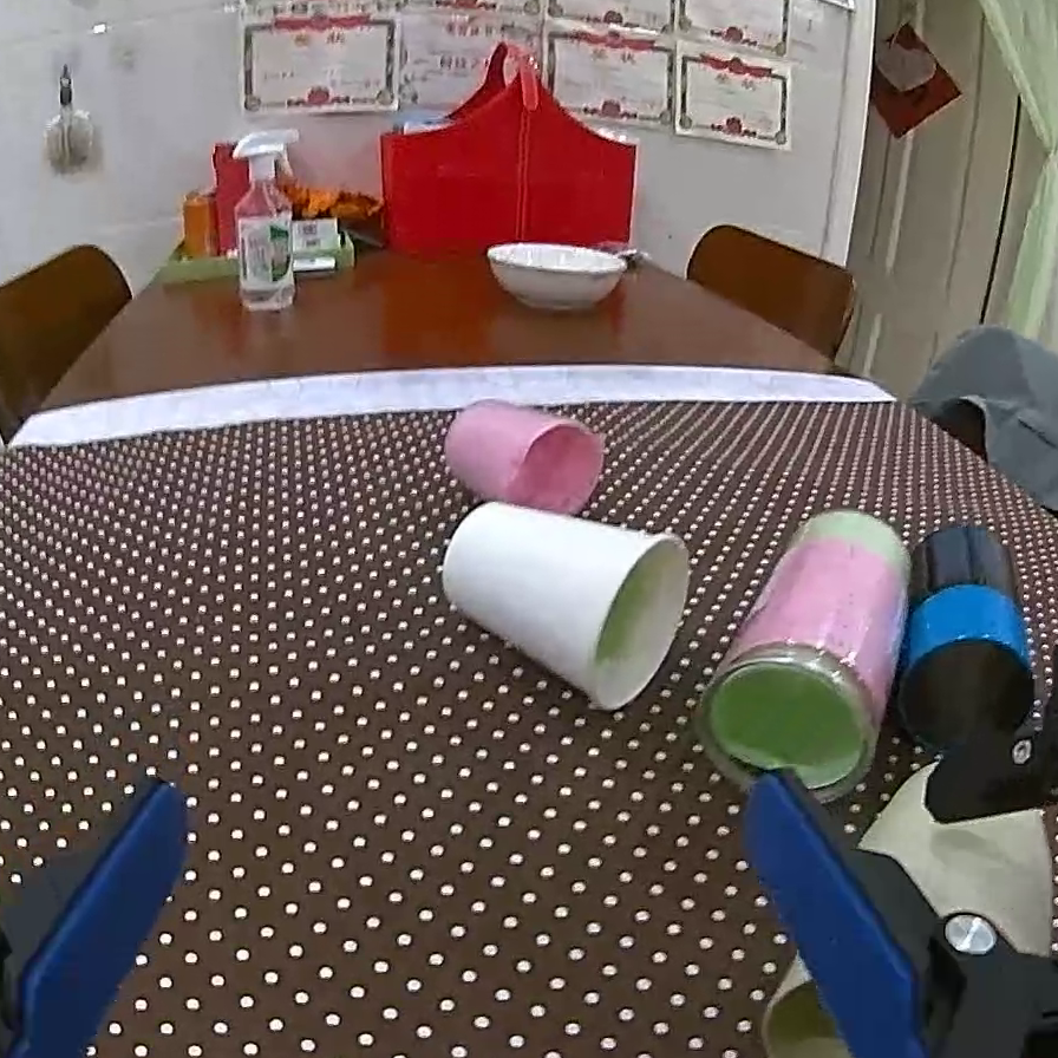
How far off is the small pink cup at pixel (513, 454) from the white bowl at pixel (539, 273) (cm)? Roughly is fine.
49 centimetres
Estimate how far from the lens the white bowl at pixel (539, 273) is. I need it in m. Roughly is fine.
0.77 metres
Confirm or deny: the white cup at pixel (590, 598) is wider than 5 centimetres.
yes
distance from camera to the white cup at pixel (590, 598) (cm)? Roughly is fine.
26 centimetres
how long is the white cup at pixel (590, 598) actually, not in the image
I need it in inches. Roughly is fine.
4 inches
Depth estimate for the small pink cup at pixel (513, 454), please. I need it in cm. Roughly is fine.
38 centimetres
